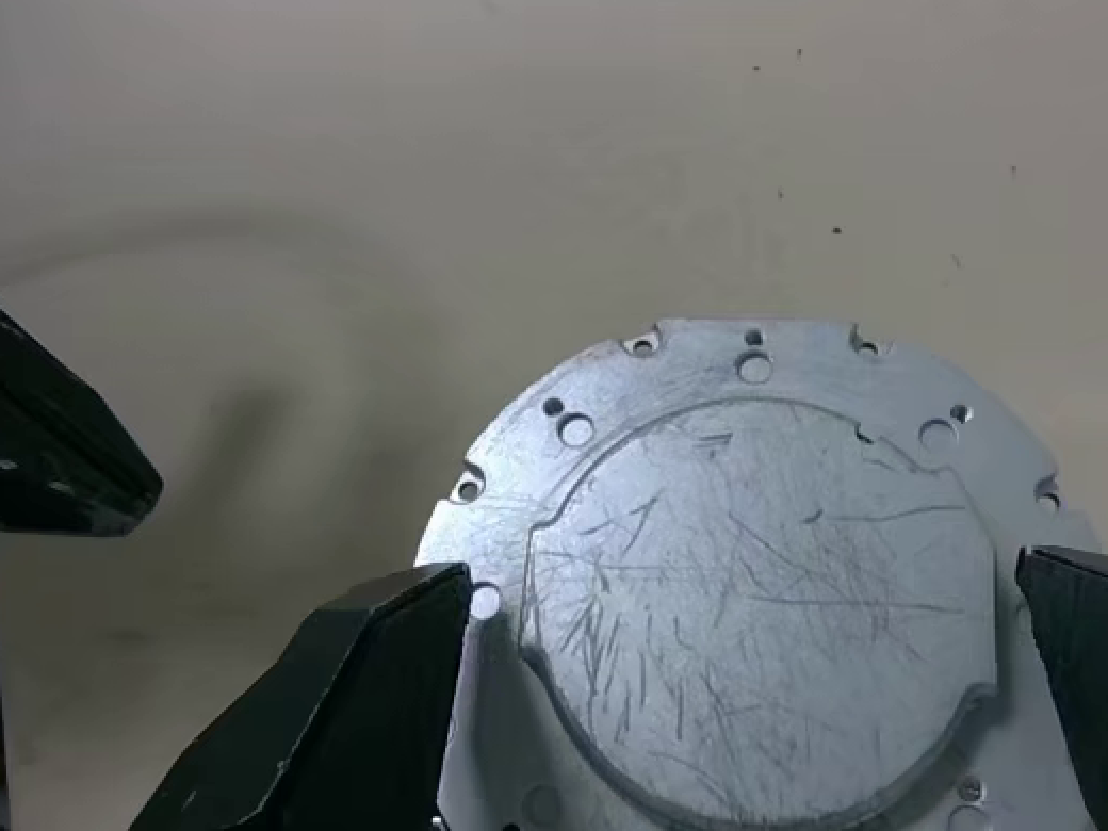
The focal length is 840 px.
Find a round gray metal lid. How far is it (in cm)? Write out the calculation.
Pixel: (740, 535)
Edge pixels: (468, 647), (1041, 668)
Size in the image = sqrt((1041 - 468)^2 + (668 - 647)^2) = 573 px
Actual size: about 6.7 cm
Distance = focal length * actual size / size in the image = 840 * 6.7 / 573 = 9.8 cm
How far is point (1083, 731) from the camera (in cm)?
8.7
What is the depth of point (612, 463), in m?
0.10
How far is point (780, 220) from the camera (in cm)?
21.0
